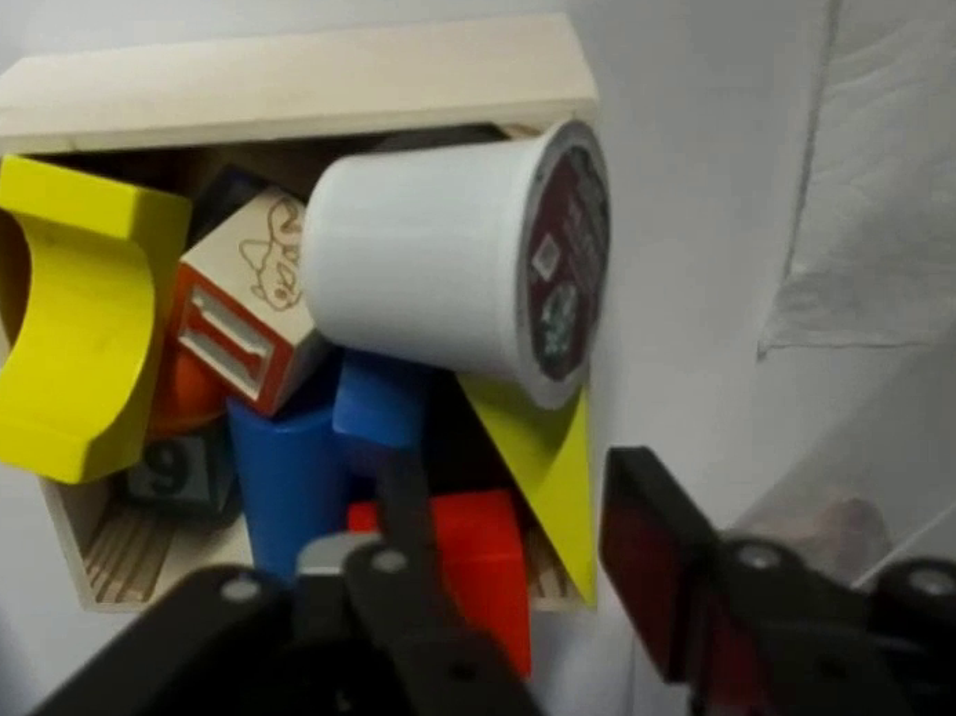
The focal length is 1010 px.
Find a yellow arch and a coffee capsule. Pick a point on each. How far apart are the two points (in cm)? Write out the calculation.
Yellow arch: at (76, 316), depth ≈ 21.0 cm
Coffee capsule: at (429, 254), depth ≈ 16.4 cm
Gap in the image plane ≈ 6.9 cm
Depth gap = 21.0 - 16.4 = 4.6 cm
Distance = sqrt(gap in the image plane^2 + depth gap^2) = sqrt(6.9^2 + 4.6^2) = 8.3 cm
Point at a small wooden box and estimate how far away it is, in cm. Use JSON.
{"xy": [279, 88], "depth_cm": 20.1}
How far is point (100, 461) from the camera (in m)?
0.208
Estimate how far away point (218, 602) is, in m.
0.115
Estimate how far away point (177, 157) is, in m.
0.215
